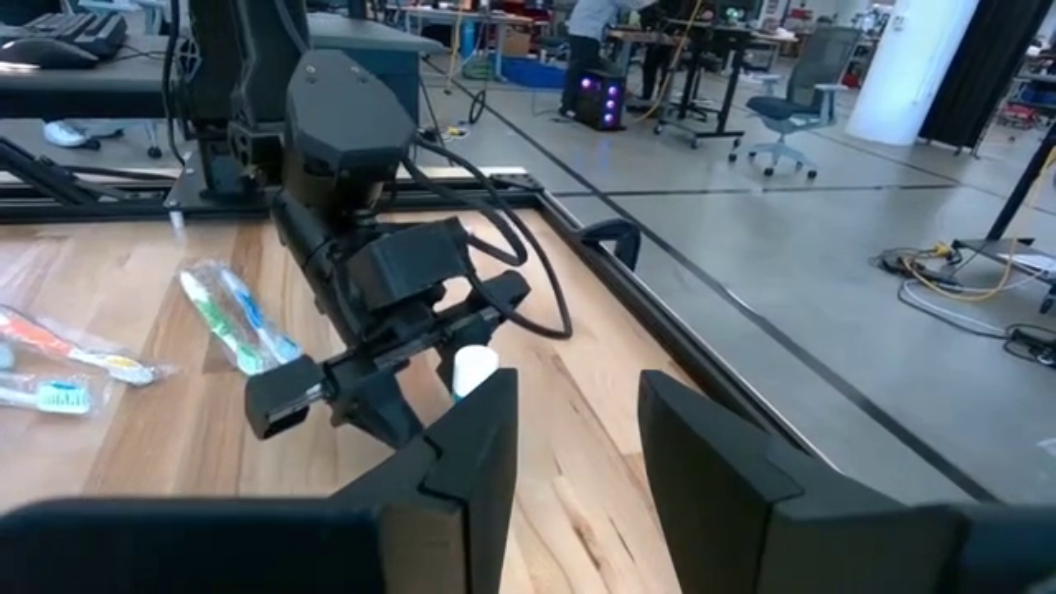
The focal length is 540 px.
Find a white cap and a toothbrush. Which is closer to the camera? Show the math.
White cap: at (474, 357), depth ≈ 28.8 cm
Toothbrush: at (101, 360), depth ≈ 37.6 cm
Compare the depths: 28.8 < 37.6
Closer to the camera: white cap
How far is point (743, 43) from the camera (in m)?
4.444
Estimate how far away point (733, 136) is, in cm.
475.1
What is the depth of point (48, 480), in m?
0.290
